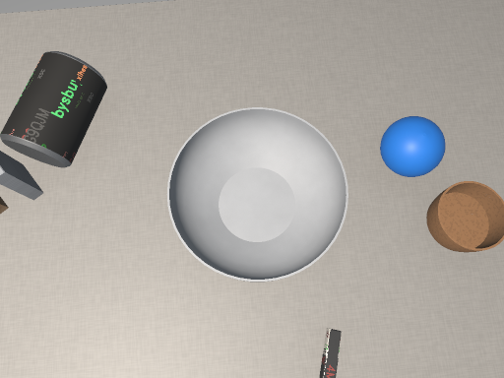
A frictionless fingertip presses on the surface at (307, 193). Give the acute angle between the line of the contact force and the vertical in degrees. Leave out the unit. 33
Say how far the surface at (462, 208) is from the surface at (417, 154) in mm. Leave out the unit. 96
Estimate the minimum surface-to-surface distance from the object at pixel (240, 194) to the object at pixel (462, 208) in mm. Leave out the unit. 102
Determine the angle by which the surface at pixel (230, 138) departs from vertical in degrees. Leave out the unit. 39
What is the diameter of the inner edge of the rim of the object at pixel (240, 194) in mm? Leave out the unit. 174
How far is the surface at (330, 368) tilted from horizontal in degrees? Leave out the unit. 1
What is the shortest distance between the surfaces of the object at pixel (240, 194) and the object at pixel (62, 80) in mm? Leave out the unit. 120
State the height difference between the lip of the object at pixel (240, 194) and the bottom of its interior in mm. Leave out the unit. 60
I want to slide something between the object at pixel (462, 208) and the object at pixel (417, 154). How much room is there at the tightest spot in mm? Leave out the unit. 24
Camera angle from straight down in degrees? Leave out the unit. 16
